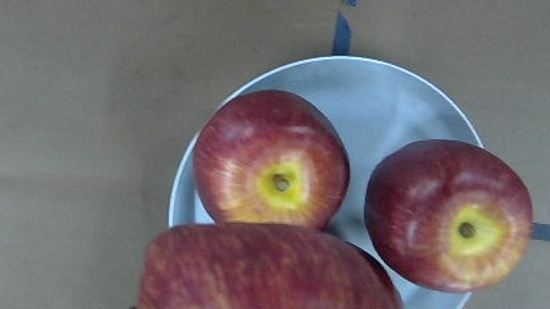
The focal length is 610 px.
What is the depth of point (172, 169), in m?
0.348
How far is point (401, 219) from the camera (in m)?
0.295
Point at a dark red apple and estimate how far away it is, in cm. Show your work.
Pixel: (270, 159)
Opposite edges: (193, 152), (348, 163)
Size in the image = sqrt((348 - 193)^2 + (163 - 152)^2) = 155 px
True size ≈ 7.3 cm
Distance = focal length * true size / size in the image = 610 * 7.3 / 155 = 28.7 cm
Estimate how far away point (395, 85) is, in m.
0.337
